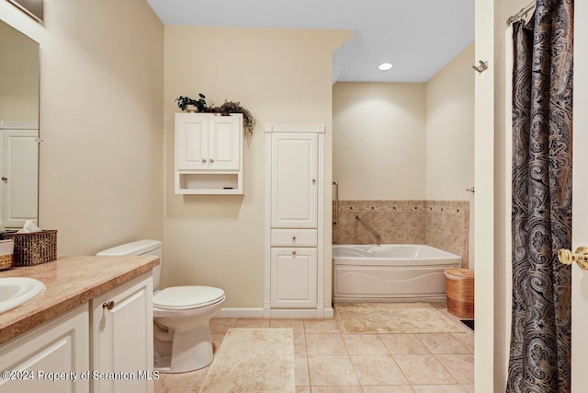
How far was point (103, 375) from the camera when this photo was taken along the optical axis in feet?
3.24

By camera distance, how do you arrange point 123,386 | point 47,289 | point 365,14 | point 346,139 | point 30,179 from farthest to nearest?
1. point 346,139
2. point 365,14
3. point 30,179
4. point 123,386
5. point 47,289

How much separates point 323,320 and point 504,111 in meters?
2.27

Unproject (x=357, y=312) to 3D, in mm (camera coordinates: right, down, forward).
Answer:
(642, 1163, 3074)

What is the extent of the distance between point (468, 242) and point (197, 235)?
110 inches

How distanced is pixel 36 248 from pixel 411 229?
3920mm

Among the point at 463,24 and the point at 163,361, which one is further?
the point at 463,24

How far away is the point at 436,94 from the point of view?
12.7 ft

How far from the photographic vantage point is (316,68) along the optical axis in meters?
2.91

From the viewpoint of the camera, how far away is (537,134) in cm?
104

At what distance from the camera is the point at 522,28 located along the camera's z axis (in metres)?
1.11

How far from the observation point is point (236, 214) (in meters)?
2.90

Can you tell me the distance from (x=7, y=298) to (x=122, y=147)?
4.81ft

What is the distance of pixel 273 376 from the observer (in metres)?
1.94

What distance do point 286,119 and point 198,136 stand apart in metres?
0.82

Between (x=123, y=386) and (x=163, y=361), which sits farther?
(x=163, y=361)

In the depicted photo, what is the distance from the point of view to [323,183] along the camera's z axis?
2.88 metres

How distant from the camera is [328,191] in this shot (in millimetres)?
2895

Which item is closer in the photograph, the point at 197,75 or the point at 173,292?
the point at 173,292

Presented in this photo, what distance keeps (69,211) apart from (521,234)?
82.7 inches

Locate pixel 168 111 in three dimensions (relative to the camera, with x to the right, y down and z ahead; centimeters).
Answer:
(-118, -80, 288)

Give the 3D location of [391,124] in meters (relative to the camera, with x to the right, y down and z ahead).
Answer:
(1.33, -0.98, 4.17)

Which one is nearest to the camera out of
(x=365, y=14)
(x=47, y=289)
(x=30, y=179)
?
(x=47, y=289)
